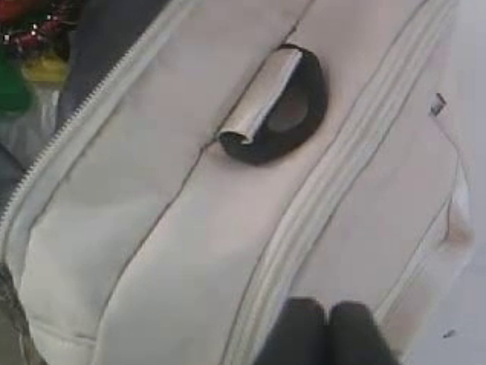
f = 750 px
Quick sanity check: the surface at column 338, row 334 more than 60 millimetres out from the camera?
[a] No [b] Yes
[b] Yes

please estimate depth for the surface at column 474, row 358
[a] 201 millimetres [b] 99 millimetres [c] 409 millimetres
[c] 409 millimetres

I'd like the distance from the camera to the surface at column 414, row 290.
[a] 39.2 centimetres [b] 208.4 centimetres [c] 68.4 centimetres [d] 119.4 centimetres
[a] 39.2 centimetres

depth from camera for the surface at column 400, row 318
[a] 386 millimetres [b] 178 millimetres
[a] 386 millimetres

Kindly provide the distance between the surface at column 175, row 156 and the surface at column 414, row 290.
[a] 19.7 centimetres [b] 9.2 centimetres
[a] 19.7 centimetres

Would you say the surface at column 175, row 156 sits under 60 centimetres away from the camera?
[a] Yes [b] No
[a] Yes

